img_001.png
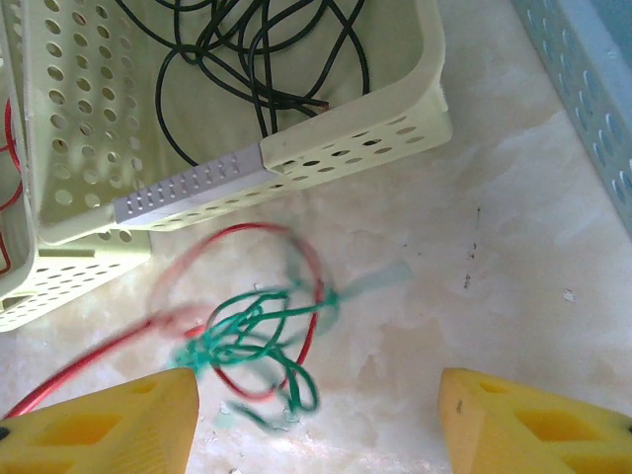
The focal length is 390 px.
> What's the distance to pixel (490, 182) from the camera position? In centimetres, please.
approximately 17.6 centimeters
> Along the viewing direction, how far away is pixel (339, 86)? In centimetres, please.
approximately 21.1 centimeters
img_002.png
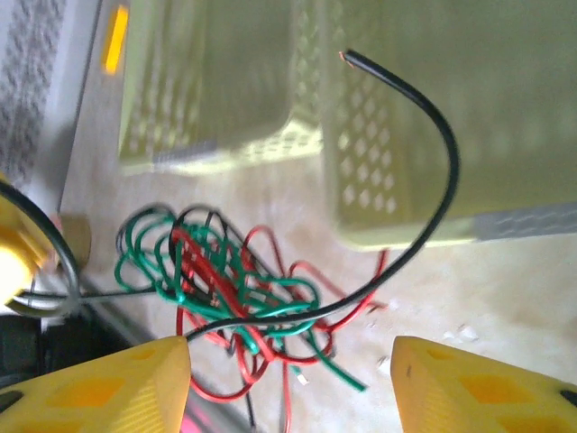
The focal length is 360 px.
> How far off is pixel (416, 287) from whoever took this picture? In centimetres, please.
approximately 22.5 centimeters
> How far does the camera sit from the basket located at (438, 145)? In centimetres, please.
approximately 22.2 centimeters
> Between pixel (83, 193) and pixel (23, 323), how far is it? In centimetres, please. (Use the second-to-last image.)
approximately 19.6 centimeters
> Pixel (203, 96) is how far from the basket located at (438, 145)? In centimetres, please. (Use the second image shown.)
approximately 26.4 centimeters
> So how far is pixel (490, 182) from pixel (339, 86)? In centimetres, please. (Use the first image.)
approximately 9.5 centimeters
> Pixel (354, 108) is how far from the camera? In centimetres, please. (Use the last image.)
approximately 20.2 centimeters
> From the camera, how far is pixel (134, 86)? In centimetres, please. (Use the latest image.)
approximately 33.8 centimeters
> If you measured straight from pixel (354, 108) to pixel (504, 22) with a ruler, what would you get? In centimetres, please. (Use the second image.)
approximately 10.2 centimeters
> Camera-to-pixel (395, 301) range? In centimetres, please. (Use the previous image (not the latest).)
approximately 19.3 centimeters
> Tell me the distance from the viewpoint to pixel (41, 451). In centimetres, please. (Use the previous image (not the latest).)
approximately 5.8 centimeters
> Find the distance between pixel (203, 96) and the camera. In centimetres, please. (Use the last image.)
approximately 38.6 centimeters
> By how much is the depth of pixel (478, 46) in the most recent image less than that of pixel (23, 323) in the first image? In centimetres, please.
12.3 centimeters
